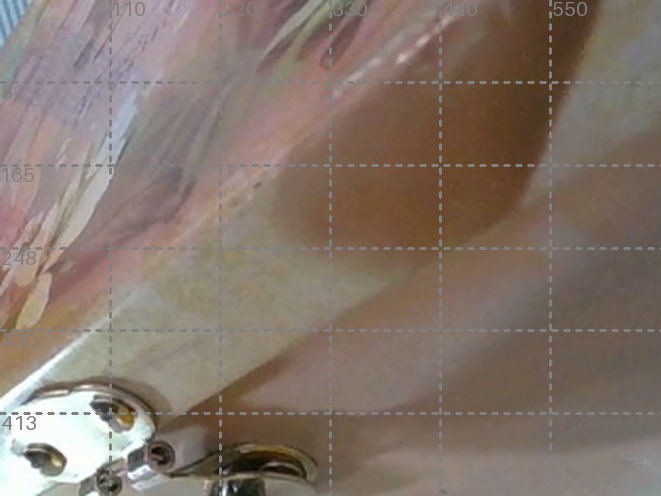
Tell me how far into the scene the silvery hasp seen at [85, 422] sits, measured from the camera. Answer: 0.072 metres
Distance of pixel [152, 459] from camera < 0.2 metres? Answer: yes
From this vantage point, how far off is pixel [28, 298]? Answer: 0.080 metres
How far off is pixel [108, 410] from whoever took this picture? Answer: 0.071 metres
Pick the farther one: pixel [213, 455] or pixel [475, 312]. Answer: pixel [213, 455]
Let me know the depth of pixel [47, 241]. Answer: 0.084 metres
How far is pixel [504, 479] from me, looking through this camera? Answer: 0.091 metres
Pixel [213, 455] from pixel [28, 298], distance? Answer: 0.026 metres
